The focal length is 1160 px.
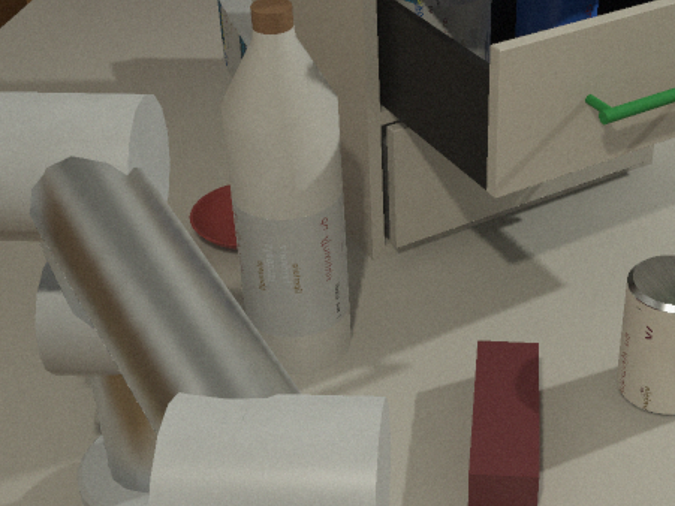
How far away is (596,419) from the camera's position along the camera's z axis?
91.4cm

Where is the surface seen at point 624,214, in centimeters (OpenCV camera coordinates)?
(28.9, -3.8, 115.1)

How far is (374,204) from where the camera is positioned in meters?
1.07

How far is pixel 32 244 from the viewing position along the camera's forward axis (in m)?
1.16

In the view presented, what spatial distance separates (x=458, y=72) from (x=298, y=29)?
0.26 m

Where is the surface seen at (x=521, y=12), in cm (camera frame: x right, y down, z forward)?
(16.6, -21.8, 103.7)

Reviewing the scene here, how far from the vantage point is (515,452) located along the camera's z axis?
837mm

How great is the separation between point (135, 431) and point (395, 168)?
36.8 centimetres

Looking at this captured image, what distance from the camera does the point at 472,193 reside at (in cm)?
110.9

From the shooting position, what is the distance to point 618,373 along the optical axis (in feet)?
3.05

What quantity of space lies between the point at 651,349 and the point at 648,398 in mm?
50

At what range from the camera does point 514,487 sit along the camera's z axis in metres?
0.82

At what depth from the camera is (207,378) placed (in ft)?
1.71

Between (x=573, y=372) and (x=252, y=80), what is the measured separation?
0.36m
